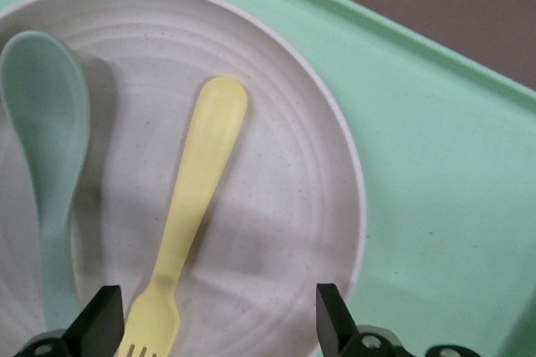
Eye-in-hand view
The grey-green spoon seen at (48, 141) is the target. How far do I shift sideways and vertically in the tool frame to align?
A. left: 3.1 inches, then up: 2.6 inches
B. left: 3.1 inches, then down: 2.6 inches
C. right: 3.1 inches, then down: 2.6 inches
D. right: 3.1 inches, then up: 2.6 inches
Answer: A
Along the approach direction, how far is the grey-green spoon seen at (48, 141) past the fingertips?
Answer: 0.7 inches.
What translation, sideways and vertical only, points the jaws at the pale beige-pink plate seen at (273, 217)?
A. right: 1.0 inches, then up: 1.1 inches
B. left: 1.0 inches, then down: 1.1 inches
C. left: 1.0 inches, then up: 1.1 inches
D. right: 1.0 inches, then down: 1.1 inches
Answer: A
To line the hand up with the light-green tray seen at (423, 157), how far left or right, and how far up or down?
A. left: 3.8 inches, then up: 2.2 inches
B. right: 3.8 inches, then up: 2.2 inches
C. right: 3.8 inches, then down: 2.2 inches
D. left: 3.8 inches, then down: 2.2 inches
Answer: B
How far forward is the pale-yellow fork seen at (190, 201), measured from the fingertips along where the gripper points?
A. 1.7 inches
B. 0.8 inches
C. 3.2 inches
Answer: B
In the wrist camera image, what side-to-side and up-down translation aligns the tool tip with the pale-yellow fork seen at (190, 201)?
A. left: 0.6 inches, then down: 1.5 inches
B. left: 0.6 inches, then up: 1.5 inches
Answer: B
